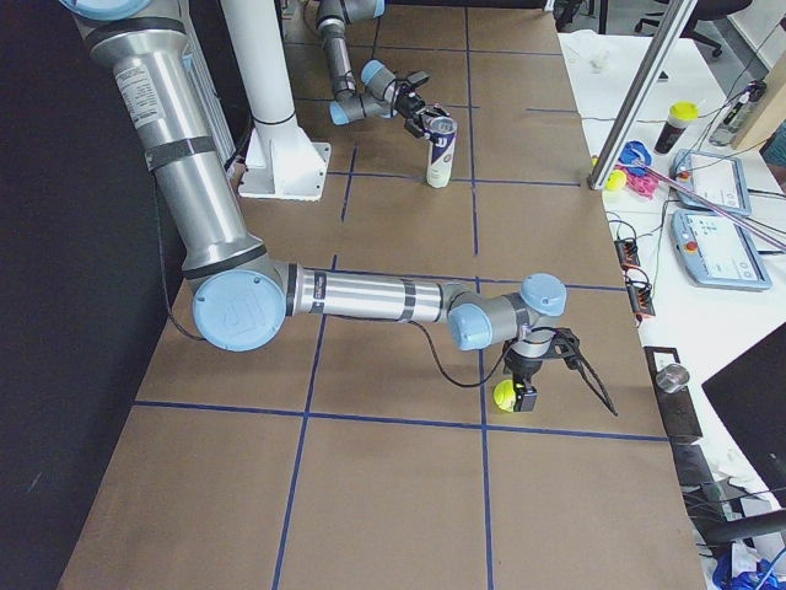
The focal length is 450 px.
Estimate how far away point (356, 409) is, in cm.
102.7
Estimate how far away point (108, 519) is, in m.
0.902
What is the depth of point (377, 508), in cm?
91.2
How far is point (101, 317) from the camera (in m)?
1.037
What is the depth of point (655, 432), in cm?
99.7
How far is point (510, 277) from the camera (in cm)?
124.3
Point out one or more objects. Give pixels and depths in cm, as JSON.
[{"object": "orange black circuit board", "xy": [626, 248], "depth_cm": 138.1}, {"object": "small metal cup", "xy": [673, 377], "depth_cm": 108.3}, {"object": "cup with yellow lid", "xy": [680, 113], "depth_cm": 156.2}, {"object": "aluminium frame post", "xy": [672, 20], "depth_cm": 102.3}, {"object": "spare tennis ball on desk", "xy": [615, 180], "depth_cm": 154.5}]
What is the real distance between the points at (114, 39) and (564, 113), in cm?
153.2
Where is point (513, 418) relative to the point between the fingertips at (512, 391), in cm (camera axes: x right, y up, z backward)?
1.2, -6.8, -3.5
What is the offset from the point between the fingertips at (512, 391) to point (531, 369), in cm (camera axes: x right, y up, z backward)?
0.3, 7.0, 12.1
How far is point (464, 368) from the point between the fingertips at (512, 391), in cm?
14.0
